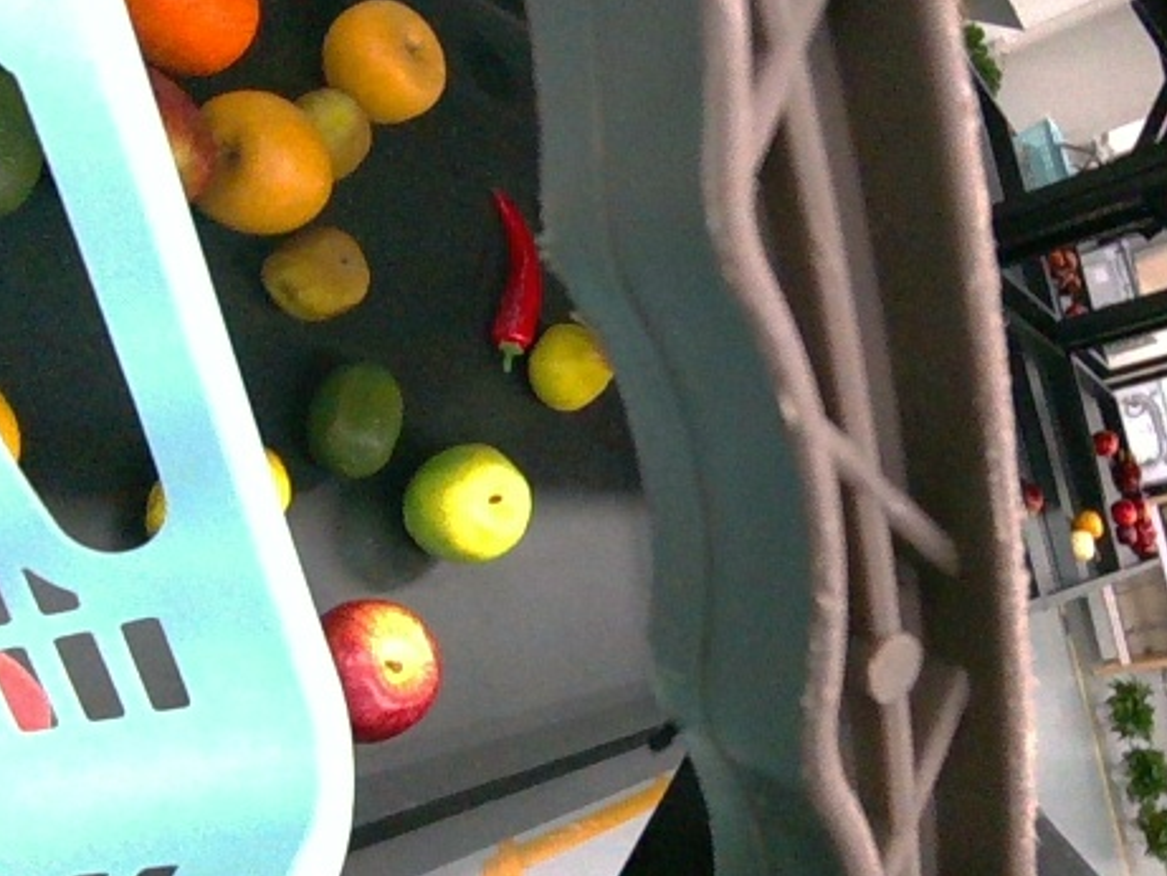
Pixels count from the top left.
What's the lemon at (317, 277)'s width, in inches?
Approx. 2.3 inches
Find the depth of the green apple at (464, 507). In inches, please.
Approx. 25.3 inches
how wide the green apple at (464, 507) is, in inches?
Approx. 3.2 inches
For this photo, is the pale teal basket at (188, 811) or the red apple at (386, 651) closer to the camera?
The pale teal basket
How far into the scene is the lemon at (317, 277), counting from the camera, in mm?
Approx. 604 millimetres
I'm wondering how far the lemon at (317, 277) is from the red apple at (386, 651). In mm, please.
Approx. 229 millimetres
